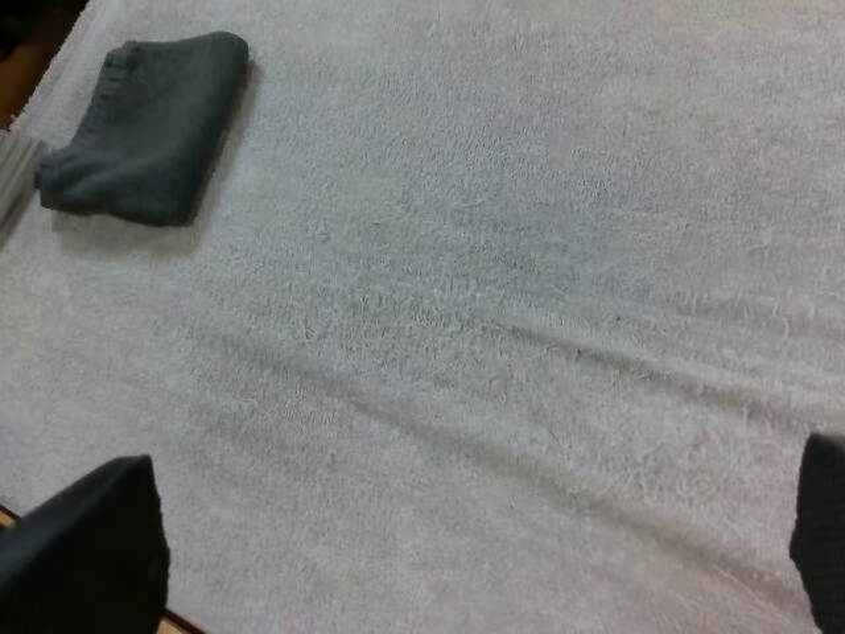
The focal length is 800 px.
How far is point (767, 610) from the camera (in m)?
0.35
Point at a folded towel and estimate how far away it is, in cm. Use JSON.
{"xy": [145, 124], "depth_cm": 61.3}
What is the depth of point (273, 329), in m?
0.53
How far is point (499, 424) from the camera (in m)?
0.43
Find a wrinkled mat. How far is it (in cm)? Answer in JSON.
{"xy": [501, 291], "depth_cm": 45.7}
